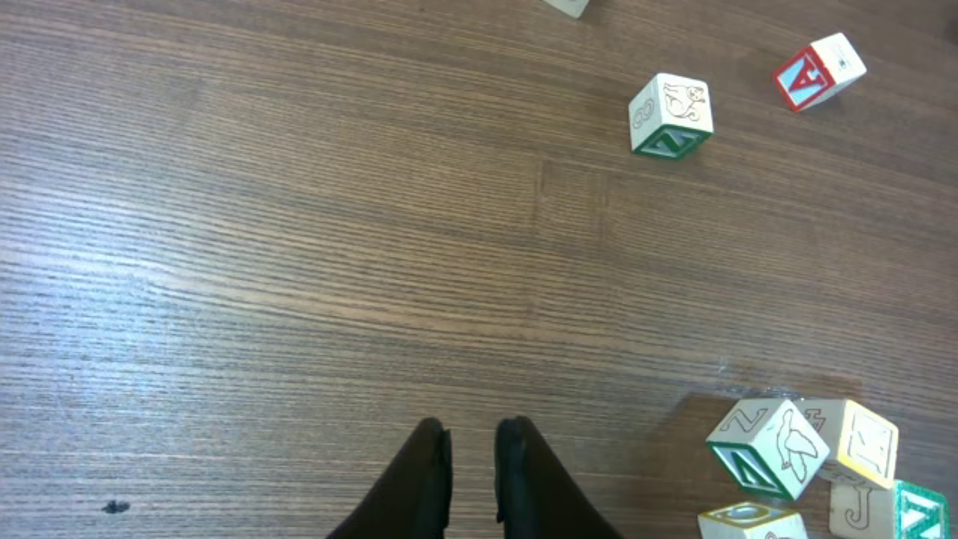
### Nudging the bird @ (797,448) sideways with fingers on its right side in the camera's view: toward the gripper or away from the gripper?
toward the gripper

### To drag the bird toward the centre of the photo, which way should it be pulled, right or left?
left

